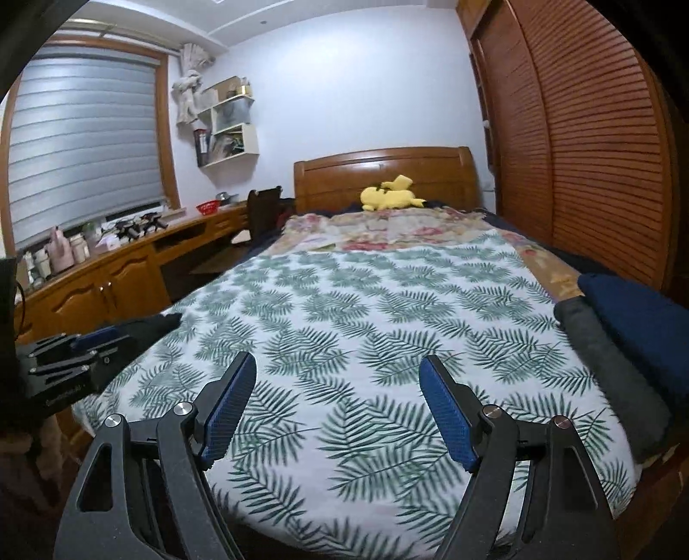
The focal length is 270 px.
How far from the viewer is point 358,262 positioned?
99.1 cm

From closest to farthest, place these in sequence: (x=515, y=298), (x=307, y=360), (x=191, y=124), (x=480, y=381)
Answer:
(x=480, y=381) < (x=307, y=360) < (x=515, y=298) < (x=191, y=124)

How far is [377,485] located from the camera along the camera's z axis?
0.744 feet

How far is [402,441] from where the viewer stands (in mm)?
278

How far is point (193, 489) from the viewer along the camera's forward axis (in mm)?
45

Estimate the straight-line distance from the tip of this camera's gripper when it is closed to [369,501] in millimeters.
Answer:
209

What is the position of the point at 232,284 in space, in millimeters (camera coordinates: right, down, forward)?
(-401, -12, 955)

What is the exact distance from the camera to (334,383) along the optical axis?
1.357ft

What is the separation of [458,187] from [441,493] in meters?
2.094

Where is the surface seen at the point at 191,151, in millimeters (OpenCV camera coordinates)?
(-1345, -1245, 1927)

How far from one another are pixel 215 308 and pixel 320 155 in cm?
177.8

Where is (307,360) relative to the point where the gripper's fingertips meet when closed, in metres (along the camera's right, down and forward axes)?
(-0.060, 0.104, 0.366)

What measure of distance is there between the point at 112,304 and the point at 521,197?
224.9 cm

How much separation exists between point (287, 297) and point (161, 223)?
1.267 meters

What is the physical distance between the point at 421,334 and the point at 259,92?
8.249 ft

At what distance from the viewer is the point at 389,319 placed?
593 millimetres

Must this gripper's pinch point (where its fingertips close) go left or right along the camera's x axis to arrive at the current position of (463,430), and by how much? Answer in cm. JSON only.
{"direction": "right", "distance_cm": 4.0}

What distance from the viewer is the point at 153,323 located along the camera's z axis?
0.613 metres

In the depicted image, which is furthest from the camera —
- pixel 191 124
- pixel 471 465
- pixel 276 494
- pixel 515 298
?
pixel 191 124

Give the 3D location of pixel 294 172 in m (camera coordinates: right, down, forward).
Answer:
(-0.373, -0.991, 2.112)

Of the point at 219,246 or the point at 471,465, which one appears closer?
the point at 471,465

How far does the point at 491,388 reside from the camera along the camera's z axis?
0.336 m

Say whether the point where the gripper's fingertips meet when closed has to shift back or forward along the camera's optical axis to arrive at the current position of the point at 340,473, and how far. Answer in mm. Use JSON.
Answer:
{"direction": "forward", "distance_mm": 118}

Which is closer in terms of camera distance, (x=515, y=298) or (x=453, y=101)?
(x=515, y=298)

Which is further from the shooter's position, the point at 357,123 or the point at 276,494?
the point at 357,123

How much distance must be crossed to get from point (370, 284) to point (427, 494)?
0.640 m

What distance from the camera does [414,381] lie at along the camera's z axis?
0.389m
